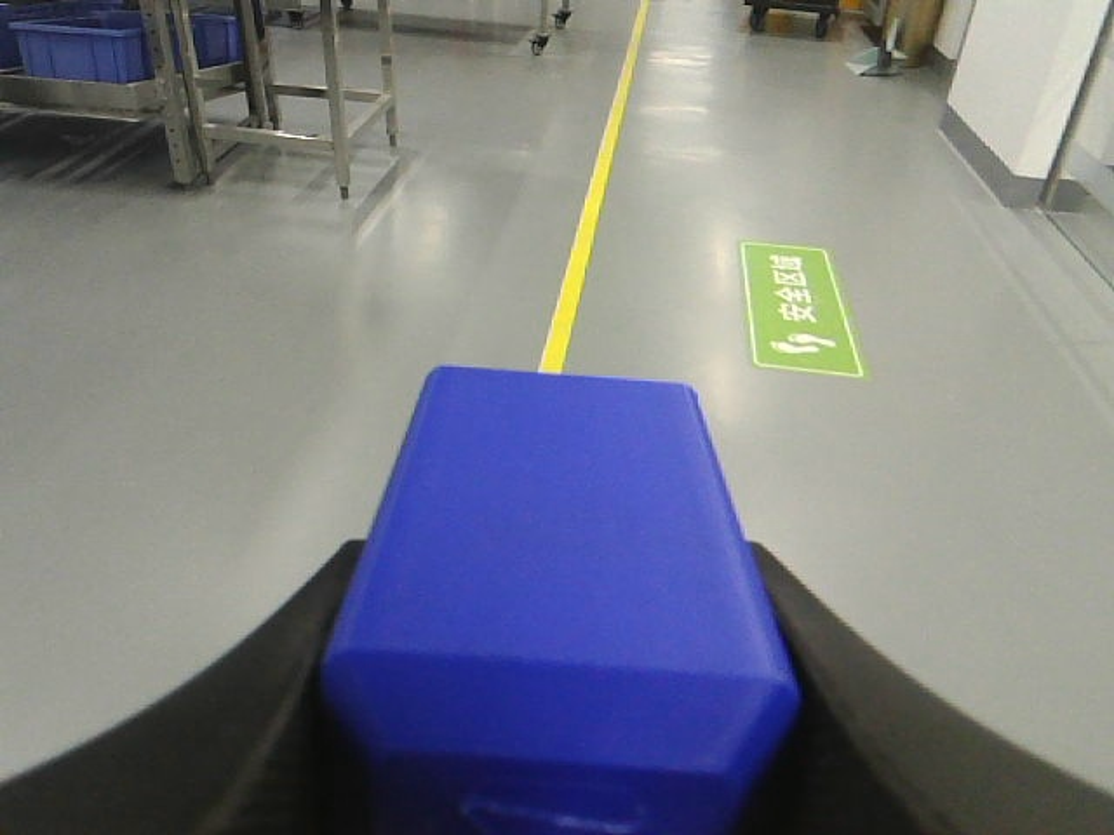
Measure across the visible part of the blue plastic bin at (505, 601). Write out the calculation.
True size: about 4.6 cm
Opposite edges: (345, 601), (768, 601)
Size in pixels = 768 - 345 = 423 px
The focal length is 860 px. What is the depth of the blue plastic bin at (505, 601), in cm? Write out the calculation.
Distance = focal length * true size / size in pixels = 860 * 4.6 / 423 = 9.4 cm
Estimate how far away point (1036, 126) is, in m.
2.96
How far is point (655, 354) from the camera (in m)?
2.12
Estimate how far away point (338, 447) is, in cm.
173.9
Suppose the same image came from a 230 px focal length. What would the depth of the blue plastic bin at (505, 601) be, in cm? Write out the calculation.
Distance = focal length * true size / size in pixels = 230 * 4.6 / 423 = 2.5 cm
